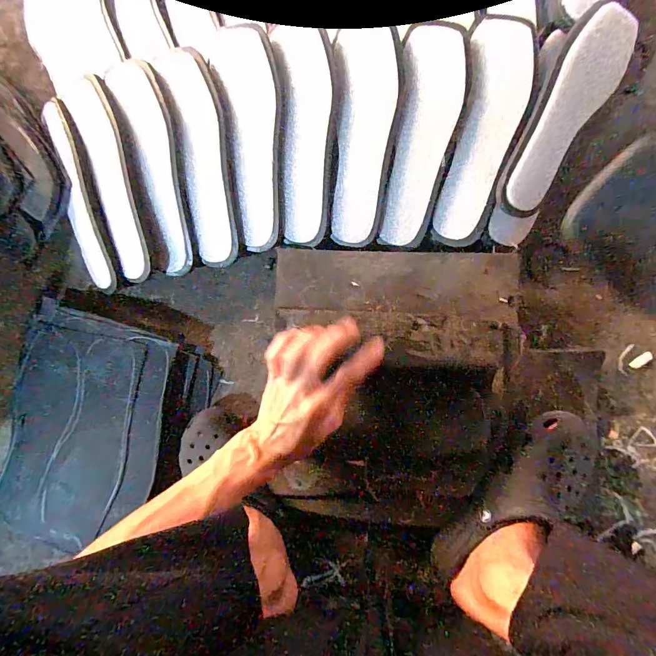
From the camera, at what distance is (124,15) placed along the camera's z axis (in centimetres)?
49.3

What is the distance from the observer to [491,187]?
448mm

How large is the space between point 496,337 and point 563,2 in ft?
1.28

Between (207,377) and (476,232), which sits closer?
(476,232)

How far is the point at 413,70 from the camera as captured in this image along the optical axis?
43.5 centimetres

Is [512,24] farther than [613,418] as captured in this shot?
No

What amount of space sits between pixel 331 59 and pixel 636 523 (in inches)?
27.23

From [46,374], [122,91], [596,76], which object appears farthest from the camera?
[46,374]

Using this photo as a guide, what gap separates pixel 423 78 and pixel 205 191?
293 millimetres

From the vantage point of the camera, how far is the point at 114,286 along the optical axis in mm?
512

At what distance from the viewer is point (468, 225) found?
1.525ft

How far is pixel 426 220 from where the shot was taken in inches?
18.51

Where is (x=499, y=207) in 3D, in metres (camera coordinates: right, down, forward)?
(0.206, -0.145, 0.452)

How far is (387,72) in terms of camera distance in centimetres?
43.4

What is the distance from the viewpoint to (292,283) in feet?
1.59

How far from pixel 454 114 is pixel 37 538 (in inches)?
28.72

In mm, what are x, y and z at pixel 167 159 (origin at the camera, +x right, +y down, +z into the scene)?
(-198, -208, 465)

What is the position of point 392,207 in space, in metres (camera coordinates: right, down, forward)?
(0.080, -0.150, 0.469)

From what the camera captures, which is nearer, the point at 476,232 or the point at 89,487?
the point at 476,232

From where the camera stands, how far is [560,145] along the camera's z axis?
435 millimetres

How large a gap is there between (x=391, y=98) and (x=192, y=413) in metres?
0.47

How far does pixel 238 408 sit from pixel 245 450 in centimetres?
13.7

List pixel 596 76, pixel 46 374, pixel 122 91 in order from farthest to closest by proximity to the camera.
pixel 46 374
pixel 122 91
pixel 596 76
